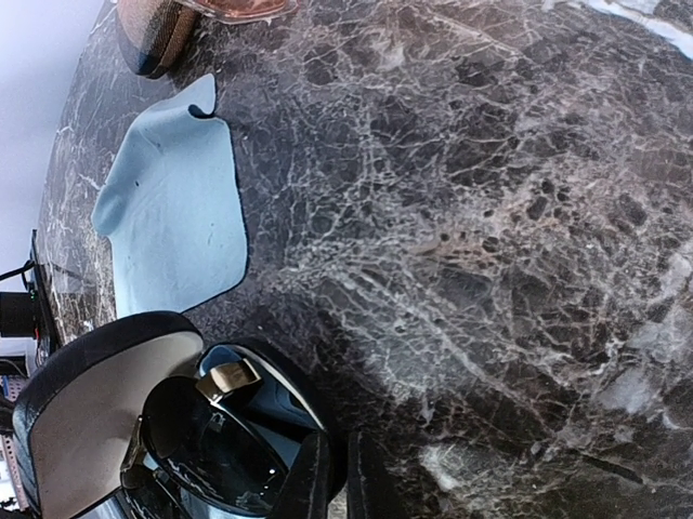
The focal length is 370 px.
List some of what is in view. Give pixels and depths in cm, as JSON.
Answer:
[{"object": "marble table", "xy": [487, 216], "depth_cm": 8.3}, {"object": "striped case", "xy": [164, 34], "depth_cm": 15.4}, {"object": "light blue cloth", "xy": [173, 216], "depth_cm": 16.8}]

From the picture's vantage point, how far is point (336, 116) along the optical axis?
11.2cm

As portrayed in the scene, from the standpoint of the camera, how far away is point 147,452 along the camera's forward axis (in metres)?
0.11

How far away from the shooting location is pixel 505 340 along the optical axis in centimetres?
7.9

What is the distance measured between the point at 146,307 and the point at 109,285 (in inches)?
2.62

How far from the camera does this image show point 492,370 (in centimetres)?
8.0

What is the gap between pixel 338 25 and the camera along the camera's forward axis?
0.375 feet

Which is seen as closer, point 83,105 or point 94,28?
point 83,105

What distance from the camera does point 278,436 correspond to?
0.10 meters

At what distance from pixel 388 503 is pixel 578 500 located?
49 millimetres

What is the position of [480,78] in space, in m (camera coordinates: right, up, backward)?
(0.038, 0.048, -0.085)

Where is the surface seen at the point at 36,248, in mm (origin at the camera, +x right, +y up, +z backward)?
(-497, 20, -477)

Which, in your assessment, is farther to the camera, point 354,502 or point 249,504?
point 249,504

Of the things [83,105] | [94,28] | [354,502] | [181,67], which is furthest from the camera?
[94,28]

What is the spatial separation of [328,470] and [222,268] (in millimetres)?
90

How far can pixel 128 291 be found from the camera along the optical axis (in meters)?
0.20

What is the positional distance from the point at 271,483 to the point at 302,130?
0.385ft

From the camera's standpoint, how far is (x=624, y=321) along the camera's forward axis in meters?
0.06
